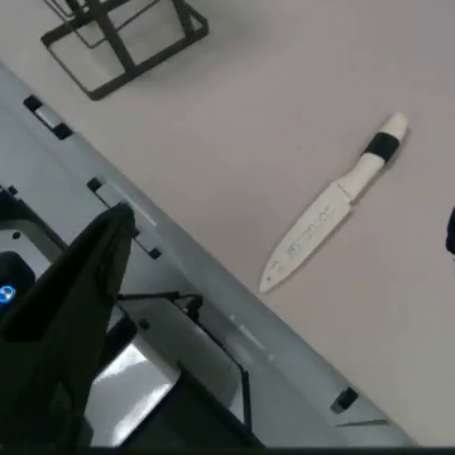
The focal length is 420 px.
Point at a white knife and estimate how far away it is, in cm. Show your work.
Pixel: (336, 207)
Opposite edges: (259, 287), (407, 123)
Size in pixels = sqrt((407 - 259)^2 + (287 - 123)^2) = 221 px
True size: about 16.9 cm
Depth = focal length * true size / size in pixels = 420 * 16.9 / 221 = 32.1 cm
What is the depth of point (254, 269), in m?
0.302
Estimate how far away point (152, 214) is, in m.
0.335
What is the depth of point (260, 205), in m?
0.321
